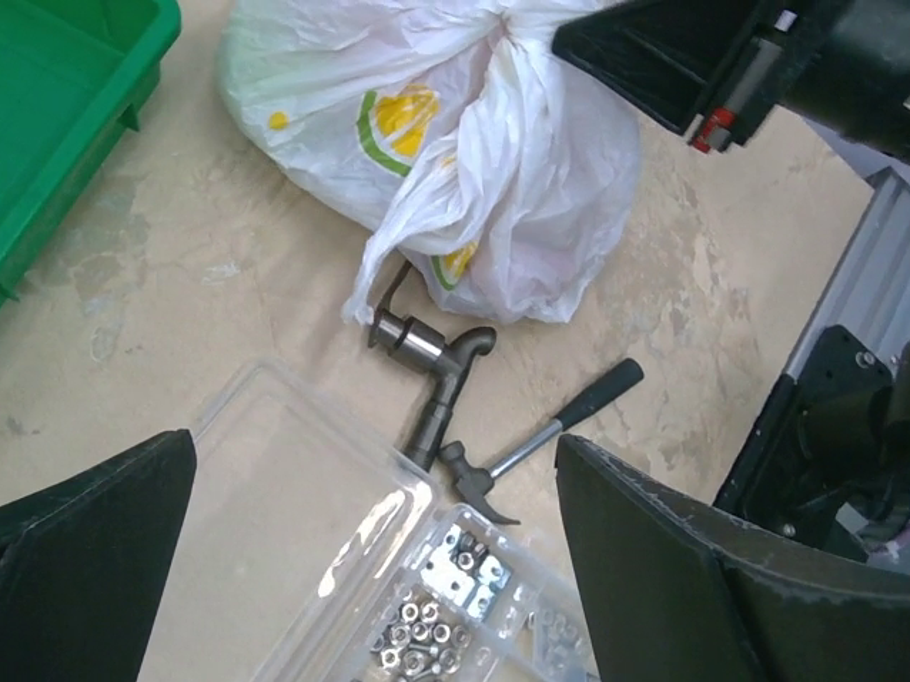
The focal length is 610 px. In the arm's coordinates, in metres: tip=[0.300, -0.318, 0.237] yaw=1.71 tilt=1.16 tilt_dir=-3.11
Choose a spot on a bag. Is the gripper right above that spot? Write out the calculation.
Bag: at (410, 100)
Where the gripper would land: (286, 502)
Gap right in the image ≈ 0.045 m
Gap up in the image ≈ 0.211 m
Image right, in the arm's axes = (cos(yaw), sin(yaw)) = (cos(1.71), sin(1.71)) = (-0.139, 0.990)
Image up, in the arm's axes = (-sin(yaw), cos(yaw)) = (-0.990, -0.139)
Move = gap right × image right + gap up × image up = 0.045 × (-0.139, 0.990) + 0.211 × (-0.990, -0.139) = (-0.215, 0.015) m
Goal = tip + move = (0.300, -0.318) + (-0.215, 0.015) = (0.085, -0.303) m
Length of the move = √((-0.215)² + 0.015²) = 0.216 m
Lined up (within 0.02 m)? 0.216 ≥ 0.02, so no
